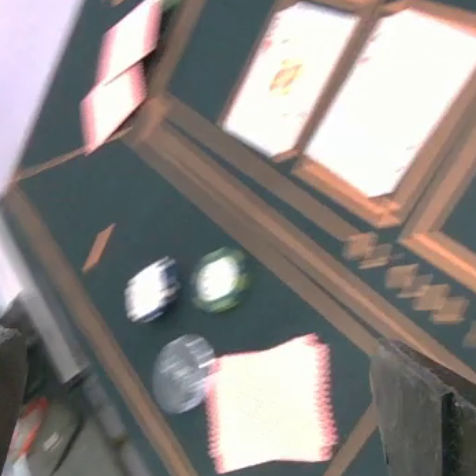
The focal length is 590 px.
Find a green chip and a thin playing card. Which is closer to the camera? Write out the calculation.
Green chip: pixel (219, 274), depth ≈ 39.1 cm
Thin playing card: pixel (115, 99), depth ≈ 54.9 cm
Comparison: 39.1 < 54.9
Closer: green chip
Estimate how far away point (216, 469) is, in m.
0.373
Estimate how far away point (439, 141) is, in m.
0.294
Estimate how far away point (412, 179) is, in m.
0.302
